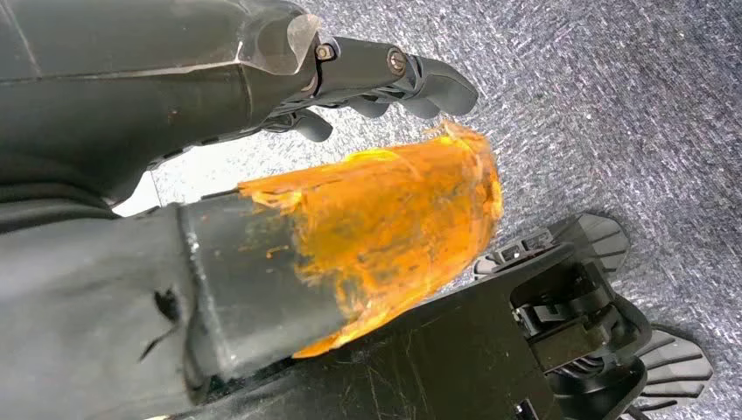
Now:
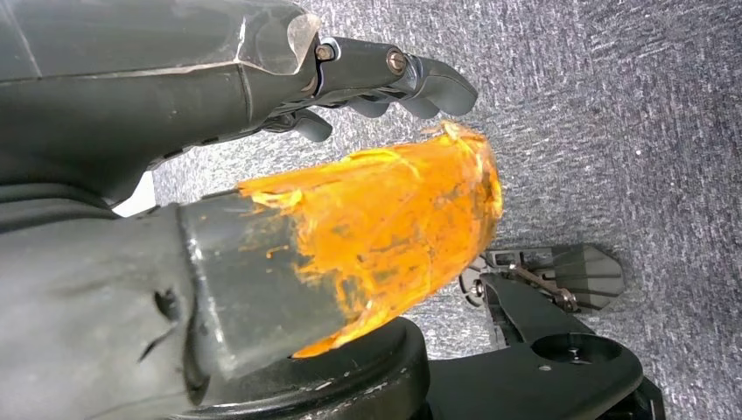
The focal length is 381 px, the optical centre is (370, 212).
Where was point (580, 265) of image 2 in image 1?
[580, 234]
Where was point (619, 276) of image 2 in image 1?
[619, 231]
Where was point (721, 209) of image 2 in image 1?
[681, 139]
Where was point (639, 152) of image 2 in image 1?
[589, 116]
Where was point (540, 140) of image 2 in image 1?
[503, 137]
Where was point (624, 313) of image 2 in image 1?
[641, 267]
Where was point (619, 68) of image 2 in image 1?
[544, 55]
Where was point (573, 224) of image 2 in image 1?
[560, 200]
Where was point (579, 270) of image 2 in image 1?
[582, 239]
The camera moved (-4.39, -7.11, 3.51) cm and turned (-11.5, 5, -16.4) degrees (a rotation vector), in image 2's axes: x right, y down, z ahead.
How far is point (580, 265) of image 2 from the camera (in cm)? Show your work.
In image 1: (580, 234)
Lens distortion: small
Corrected for the turn = (580, 234) rotated by (11.5, -5, 16.4) degrees = (534, 210)
Disparity in y = 210 − 265 = -55 px
Pixels from centre = 210 − 212 = -2 px
Depth = (focal length × move down − pixels from centre × move ahead) ÷ disparity = (381 × (-7.11) − (-2) × 3.51) ÷ (-55) = (-2708.91 − (-7.02)) ÷ (-55) = -2701.89 ÷ (-55) = 49.1 cm
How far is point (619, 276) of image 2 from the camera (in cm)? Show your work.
In image 1: (619, 231)
Lens distortion: small
Corrected for the turn = (619, 231) rotated by (11.5, -5, 16.4) degrees = (569, 218)
Disparity in y = 218 − 276 = -58 px
Pixels from centre = 218 − 212 = 6 px
Depth = (focal length × move down − pixels from centre × move ahead) ÷ disparity = (381 × (-7.11) − 6 × 3.51) ÷ (-58) = (-2708.91 − 21.06) ÷ (-58) = -2729.97 ÷ (-58) = 47.1 cm
